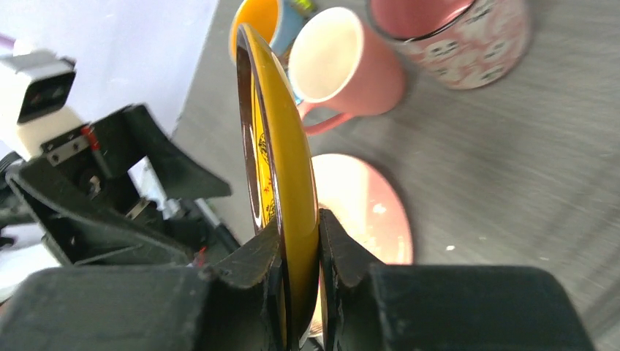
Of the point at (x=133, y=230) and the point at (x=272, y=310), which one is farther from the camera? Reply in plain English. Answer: Ranking the point at (x=272, y=310) and the point at (x=133, y=230) by depth, the farther comes out as the point at (x=133, y=230).
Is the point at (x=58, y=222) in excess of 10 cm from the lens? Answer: yes
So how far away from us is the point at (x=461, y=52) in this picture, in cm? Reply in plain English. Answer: The camera sees the point at (x=461, y=52) at a depth of 21.6 cm.
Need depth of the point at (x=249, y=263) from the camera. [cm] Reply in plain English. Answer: The point at (x=249, y=263) lies at roughly 7.9 cm from the camera.
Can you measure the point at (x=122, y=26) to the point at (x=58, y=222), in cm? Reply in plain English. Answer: In the real scene, the point at (x=122, y=26) and the point at (x=58, y=222) are separated by 50.9 cm, point to point.
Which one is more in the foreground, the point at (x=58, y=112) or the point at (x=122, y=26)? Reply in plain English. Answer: Of the point at (x=58, y=112) and the point at (x=122, y=26), the shallower in depth is the point at (x=58, y=112).
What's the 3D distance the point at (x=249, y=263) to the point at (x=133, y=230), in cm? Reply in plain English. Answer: Going straight from the point at (x=249, y=263) to the point at (x=133, y=230) covers 18.2 cm.
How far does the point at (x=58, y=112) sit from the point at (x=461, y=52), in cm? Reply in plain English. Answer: The point at (x=461, y=52) and the point at (x=58, y=112) sit about 30.6 cm from each other.
